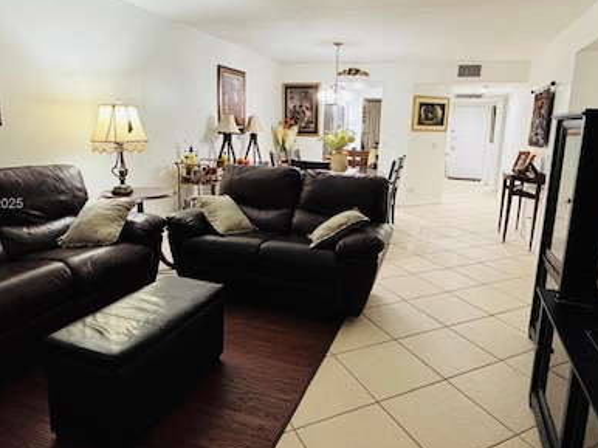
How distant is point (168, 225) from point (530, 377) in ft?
8.57

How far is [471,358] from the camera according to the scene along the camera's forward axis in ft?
7.72

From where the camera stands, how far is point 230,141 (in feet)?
18.8

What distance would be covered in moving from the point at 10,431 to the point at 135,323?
27.3 inches

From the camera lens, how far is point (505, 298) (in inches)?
126

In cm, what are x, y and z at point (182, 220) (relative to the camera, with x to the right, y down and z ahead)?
(-89, -3, 312)

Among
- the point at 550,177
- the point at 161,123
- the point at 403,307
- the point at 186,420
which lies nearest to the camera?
the point at 186,420

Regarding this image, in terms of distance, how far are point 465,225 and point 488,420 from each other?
412 centimetres

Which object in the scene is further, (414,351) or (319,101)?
(319,101)

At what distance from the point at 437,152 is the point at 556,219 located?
4718 millimetres

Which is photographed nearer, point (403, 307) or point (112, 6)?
point (403, 307)

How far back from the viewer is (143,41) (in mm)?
4134

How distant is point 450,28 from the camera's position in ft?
14.0

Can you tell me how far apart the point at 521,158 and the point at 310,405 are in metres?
4.80

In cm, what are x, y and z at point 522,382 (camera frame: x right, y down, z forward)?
(123, 86, 213)

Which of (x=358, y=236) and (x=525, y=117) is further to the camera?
(x=525, y=117)

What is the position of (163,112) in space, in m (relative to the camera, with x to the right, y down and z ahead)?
(-1.53, -1.29, 4.54)

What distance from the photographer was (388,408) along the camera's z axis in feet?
6.42

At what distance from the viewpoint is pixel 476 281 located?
3552 millimetres

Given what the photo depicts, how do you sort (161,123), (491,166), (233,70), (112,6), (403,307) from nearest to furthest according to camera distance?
(403,307) < (112,6) < (161,123) < (233,70) < (491,166)

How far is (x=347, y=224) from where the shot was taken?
111 inches

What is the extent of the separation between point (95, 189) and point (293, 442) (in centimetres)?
307

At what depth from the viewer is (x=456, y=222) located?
5766 millimetres
